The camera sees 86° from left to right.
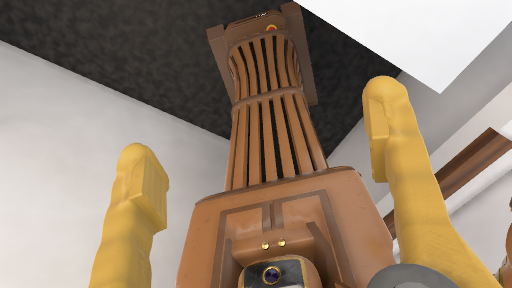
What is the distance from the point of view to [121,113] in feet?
4.87

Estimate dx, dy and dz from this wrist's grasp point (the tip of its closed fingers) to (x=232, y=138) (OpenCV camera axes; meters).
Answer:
(-0.066, -0.011, 0.642)

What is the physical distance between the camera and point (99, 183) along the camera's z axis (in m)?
1.10

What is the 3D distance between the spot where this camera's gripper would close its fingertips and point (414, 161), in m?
0.07

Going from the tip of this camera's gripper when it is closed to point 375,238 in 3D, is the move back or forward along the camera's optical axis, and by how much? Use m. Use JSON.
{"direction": "forward", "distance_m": 0.242}

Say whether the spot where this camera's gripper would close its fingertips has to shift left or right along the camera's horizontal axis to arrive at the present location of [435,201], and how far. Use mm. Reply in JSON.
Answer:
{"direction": "right", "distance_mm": 44}

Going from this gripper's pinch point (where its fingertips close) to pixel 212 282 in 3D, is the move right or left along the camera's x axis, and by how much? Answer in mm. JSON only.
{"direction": "left", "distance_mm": 61}

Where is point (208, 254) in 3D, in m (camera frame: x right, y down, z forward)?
(-0.075, 0.175, 0.436)

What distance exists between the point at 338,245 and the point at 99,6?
1559 millimetres

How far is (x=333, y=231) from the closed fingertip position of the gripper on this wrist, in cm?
31.4

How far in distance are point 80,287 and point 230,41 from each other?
1.08 meters

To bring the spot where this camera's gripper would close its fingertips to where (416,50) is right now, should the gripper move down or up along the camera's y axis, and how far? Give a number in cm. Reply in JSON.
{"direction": "up", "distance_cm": 25.8}

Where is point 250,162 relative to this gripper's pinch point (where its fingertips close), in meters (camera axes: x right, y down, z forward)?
(-0.013, 0.047, 0.498)

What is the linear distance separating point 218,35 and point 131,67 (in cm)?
55.9

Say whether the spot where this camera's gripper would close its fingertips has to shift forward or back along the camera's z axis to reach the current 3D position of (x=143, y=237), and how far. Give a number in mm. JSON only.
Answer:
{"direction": "back", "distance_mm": 34}

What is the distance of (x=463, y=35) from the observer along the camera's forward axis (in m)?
0.75

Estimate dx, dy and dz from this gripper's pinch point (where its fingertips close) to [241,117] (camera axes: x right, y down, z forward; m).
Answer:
(-0.045, -0.077, 0.710)

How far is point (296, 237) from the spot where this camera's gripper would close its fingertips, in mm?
320

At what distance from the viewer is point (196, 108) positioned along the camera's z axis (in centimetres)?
168.3

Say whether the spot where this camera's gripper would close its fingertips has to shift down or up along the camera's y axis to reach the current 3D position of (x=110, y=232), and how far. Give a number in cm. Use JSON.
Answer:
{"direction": "down", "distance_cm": 3.5}
